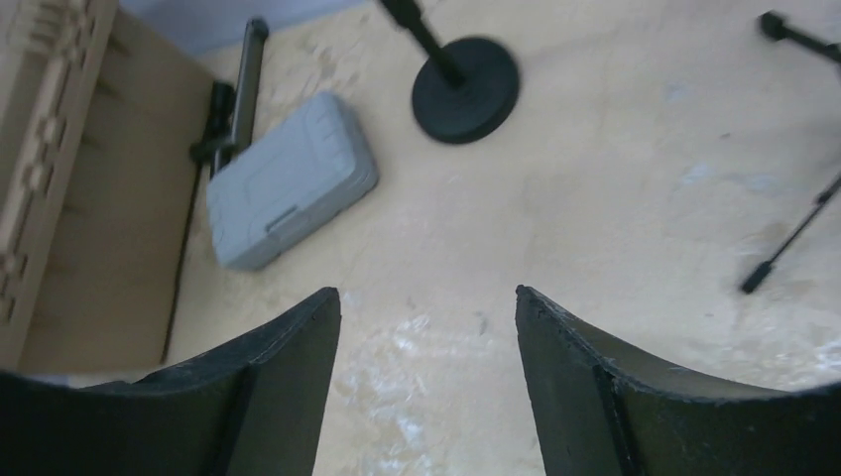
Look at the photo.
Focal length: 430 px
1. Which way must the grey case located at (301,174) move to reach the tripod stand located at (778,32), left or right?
Right
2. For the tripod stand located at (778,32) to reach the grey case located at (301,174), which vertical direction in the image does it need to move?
Down
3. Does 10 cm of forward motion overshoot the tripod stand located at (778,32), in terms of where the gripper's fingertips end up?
No
